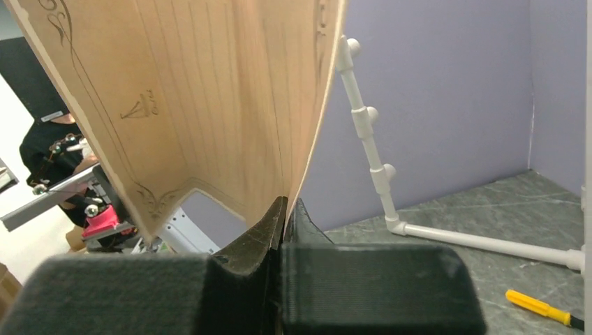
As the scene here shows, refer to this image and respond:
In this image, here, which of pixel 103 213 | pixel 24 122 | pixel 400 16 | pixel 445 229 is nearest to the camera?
pixel 400 16

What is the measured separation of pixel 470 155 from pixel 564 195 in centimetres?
21.5

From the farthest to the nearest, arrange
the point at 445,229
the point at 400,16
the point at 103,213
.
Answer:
the point at 103,213 > the point at 445,229 > the point at 400,16

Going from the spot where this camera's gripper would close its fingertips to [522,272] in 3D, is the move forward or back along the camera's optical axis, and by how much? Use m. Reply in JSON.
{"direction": "forward", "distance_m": 0.409}

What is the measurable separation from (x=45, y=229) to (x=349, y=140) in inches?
125.71

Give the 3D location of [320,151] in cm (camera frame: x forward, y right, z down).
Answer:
(78.5, 4.8, -3.7)

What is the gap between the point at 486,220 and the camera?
700mm

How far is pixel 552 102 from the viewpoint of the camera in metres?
0.692

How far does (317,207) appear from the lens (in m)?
0.851

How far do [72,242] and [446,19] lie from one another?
3426 mm

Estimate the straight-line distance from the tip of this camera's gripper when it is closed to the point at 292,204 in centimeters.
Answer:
2.0

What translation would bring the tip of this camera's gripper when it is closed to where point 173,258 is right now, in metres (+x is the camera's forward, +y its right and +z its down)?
(-0.116, -0.008, -0.008)

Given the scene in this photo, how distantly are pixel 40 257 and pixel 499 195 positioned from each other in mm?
3376

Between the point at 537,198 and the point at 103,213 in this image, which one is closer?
the point at 537,198

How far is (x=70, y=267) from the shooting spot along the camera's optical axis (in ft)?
0.107

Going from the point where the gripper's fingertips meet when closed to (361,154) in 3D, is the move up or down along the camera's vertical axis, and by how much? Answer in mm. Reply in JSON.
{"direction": "up", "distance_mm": 49}

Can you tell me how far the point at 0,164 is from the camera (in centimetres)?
256.7

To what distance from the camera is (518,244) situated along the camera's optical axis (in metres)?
0.585

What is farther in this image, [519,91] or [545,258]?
[519,91]

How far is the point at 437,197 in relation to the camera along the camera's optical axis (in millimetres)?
837

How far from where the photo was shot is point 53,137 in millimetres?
1334

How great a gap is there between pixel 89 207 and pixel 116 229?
15.2 centimetres

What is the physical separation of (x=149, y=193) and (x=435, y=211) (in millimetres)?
740

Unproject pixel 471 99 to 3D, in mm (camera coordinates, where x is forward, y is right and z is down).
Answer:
(751, 425, -166)

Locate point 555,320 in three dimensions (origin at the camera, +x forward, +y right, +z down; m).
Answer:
(0.468, 0.396, 0.241)

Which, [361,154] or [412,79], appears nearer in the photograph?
[412,79]

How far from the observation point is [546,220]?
2.115 feet
